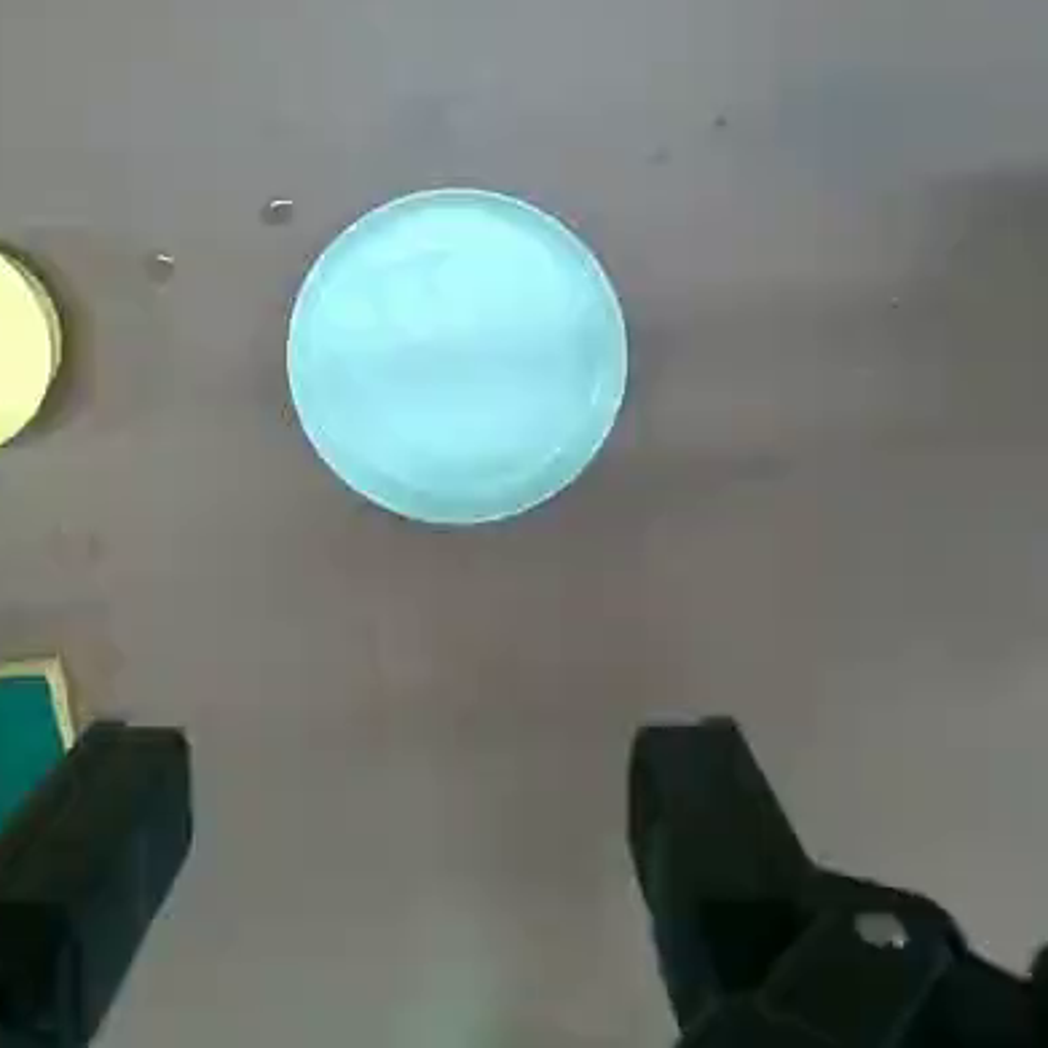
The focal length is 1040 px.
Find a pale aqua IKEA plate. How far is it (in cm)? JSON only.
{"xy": [459, 349], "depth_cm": 57.9}
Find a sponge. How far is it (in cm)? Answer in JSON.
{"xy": [6, 714], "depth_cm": 59.9}
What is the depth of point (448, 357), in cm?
58.0
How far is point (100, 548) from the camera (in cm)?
60.6
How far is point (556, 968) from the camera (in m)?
0.672
